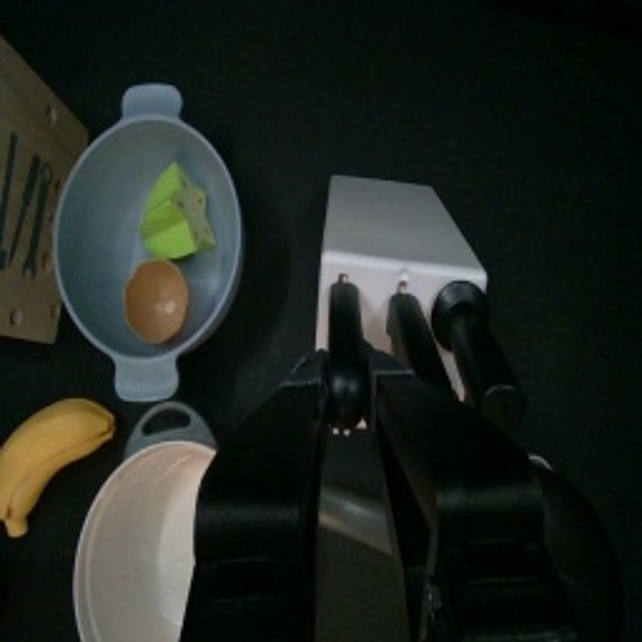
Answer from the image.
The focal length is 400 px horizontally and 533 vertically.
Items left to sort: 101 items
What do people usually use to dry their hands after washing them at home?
A towel
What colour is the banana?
Yellow
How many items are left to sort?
There are 101 items left to sort.
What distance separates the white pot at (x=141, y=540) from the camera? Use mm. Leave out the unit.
270
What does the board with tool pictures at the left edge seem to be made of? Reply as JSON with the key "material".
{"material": "wood"}
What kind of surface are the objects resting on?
They are resting on a plain, dark surface.
